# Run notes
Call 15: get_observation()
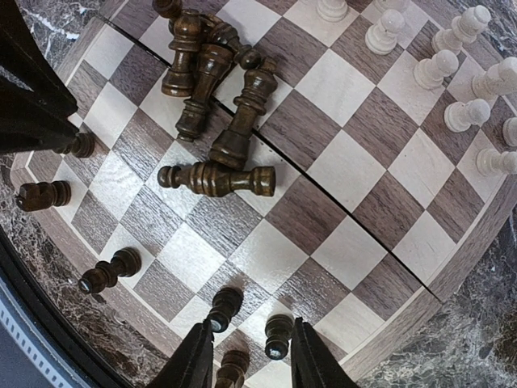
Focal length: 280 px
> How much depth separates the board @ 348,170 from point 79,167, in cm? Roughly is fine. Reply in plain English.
In this image, point 79,167 is behind the board @ 348,170 by roughly 2 centimeters.
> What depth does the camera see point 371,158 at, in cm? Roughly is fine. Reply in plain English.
Point 371,158 is at a depth of 13 centimeters.
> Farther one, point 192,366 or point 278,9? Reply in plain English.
Comparing how far point 192,366 and point 278,9 are from the camera, the farther is point 278,9.
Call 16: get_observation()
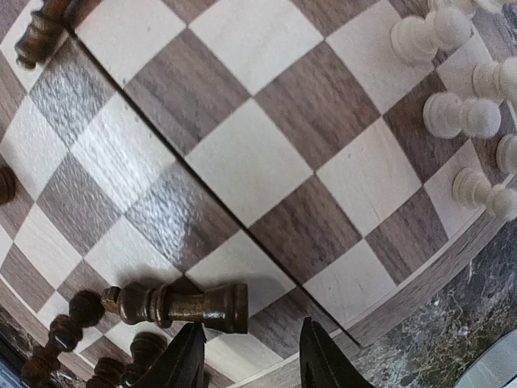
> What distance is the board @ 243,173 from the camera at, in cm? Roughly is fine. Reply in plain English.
The z-distance from the camera to the board @ 243,173 is 9 centimeters.
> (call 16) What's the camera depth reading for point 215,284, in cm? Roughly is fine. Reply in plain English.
The range from the camera to point 215,284 is 10 centimeters.
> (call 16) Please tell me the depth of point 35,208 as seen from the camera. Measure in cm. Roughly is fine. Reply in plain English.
The camera sees point 35,208 at a depth of 9 centimeters.
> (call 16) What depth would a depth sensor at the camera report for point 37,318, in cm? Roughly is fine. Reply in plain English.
The camera is separated from point 37,318 by 11 centimeters.
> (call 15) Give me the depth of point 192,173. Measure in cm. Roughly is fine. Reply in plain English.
Seen from the camera, point 192,173 lies at a depth of 12 centimeters.
